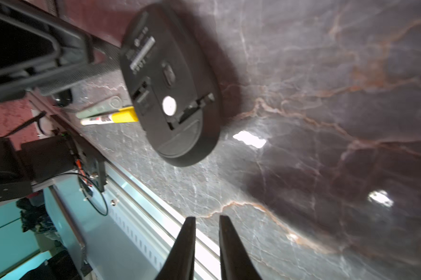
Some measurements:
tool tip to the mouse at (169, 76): 8.4 centimeters
